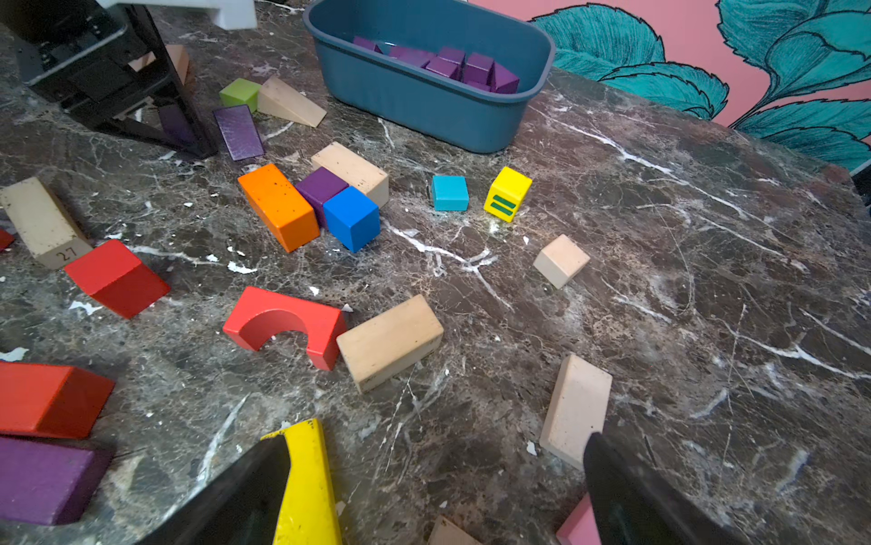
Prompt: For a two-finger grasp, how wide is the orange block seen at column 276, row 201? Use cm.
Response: 3.3 centimetres

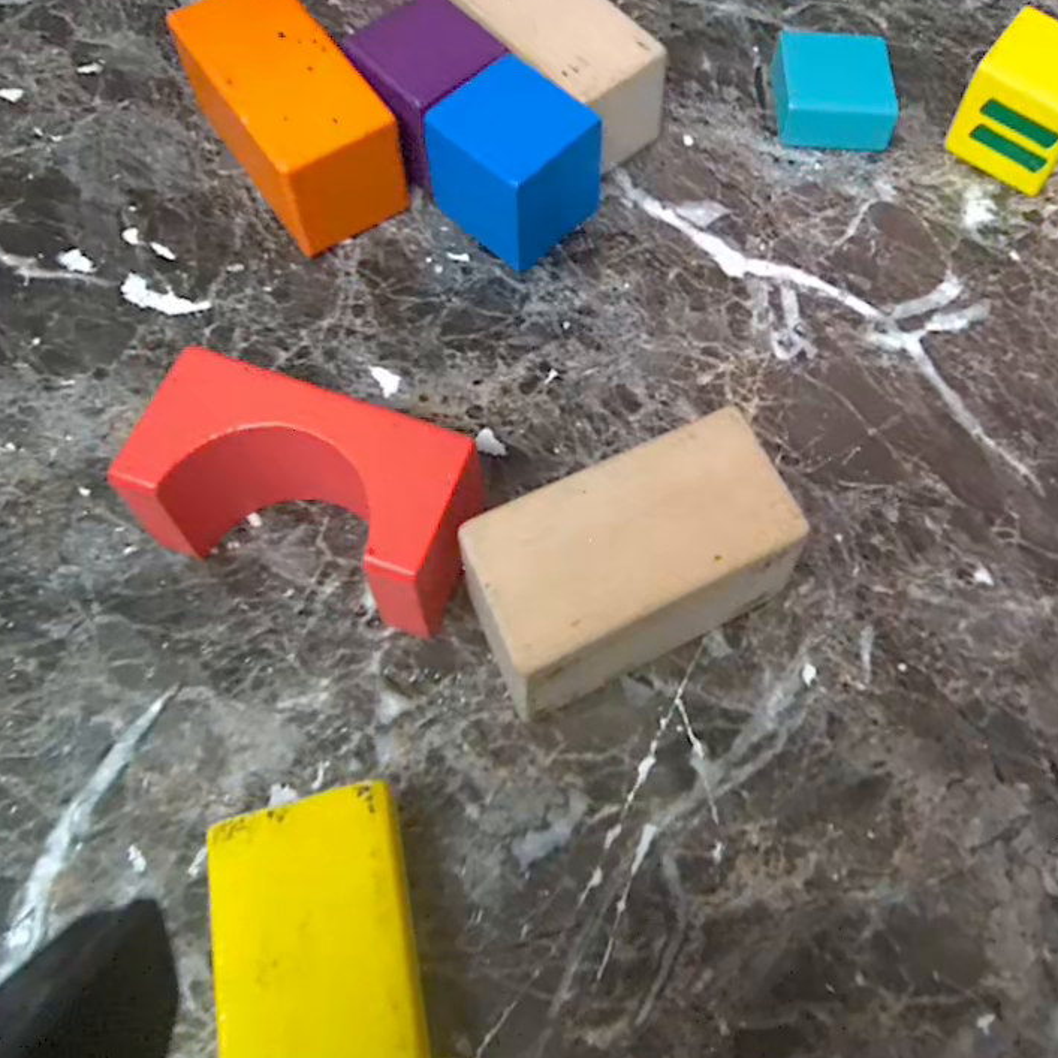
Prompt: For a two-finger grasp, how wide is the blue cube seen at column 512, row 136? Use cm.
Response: 4.2 centimetres

